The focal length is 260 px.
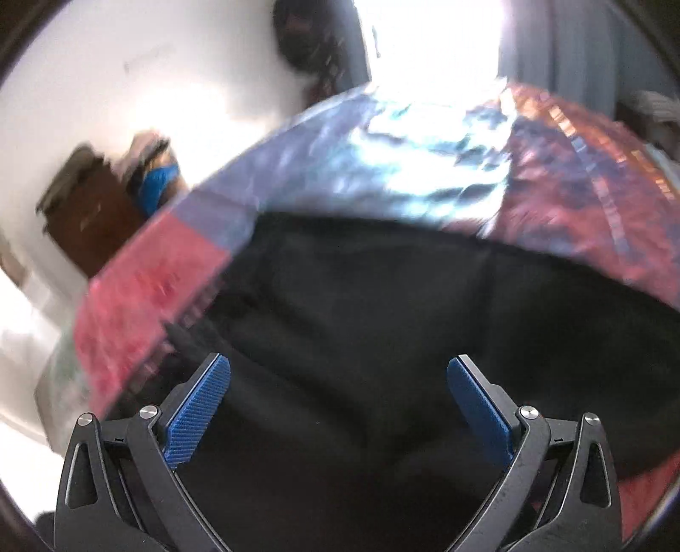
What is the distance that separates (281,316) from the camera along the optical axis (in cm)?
17.6

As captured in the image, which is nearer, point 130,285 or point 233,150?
point 130,285

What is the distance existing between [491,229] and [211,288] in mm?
265

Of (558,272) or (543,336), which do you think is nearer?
(543,336)

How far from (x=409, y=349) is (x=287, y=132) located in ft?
1.571

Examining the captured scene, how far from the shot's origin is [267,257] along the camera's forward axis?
8.56 inches

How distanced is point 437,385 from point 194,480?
0.158 m

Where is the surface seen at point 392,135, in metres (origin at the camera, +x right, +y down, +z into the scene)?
(0.092, -0.237, 0.371)

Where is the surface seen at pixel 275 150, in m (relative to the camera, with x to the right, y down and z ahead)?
(-0.104, -0.224, 0.402)

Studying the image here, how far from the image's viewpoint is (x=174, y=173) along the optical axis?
1081 mm

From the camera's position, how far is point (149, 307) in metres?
0.222

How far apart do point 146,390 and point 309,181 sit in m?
0.287

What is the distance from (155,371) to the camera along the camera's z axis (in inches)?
6.52

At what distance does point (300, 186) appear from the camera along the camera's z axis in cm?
30.6

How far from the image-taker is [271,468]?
0.110 meters

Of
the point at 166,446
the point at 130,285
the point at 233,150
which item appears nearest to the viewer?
the point at 166,446

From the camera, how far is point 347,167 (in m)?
0.318

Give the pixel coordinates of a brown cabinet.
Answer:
[94, 221]
